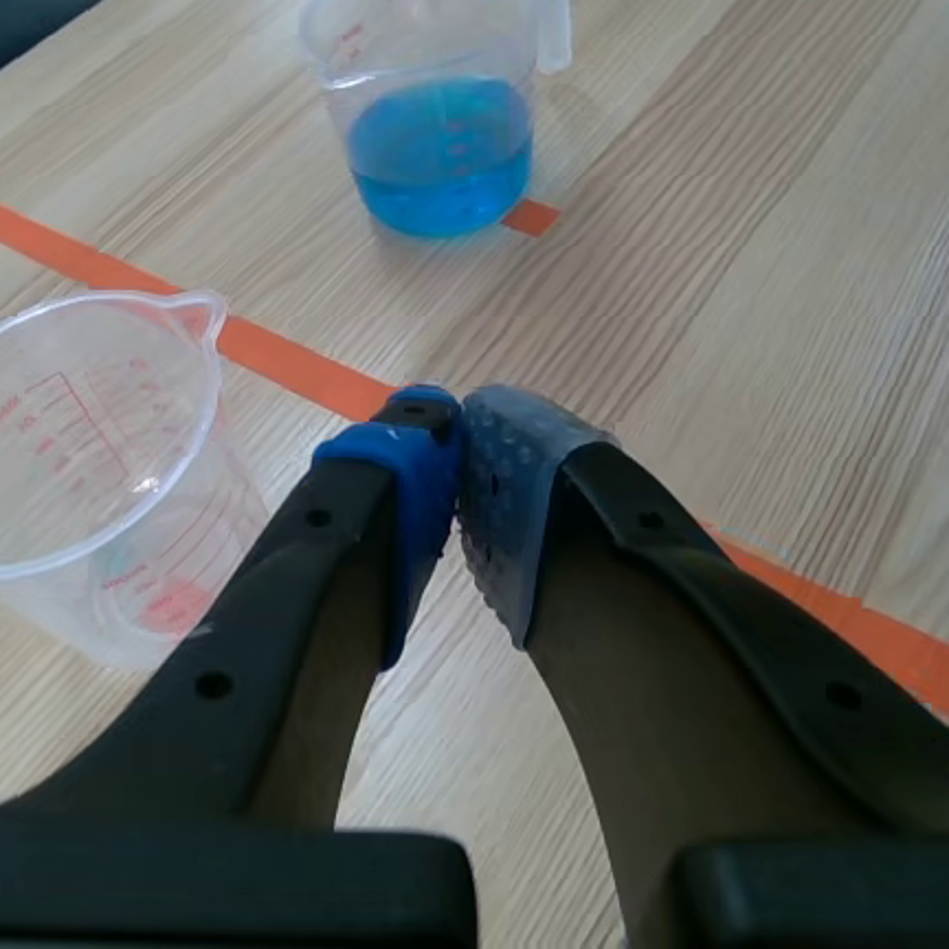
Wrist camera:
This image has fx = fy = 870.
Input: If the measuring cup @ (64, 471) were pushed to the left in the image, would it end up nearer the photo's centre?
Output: No.
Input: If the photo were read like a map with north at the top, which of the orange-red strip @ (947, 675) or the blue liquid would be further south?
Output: The orange-red strip.
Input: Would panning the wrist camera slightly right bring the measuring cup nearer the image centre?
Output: No.
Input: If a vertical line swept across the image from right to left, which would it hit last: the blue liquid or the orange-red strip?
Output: The blue liquid.
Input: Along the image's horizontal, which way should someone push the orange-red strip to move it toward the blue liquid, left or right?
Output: Left.
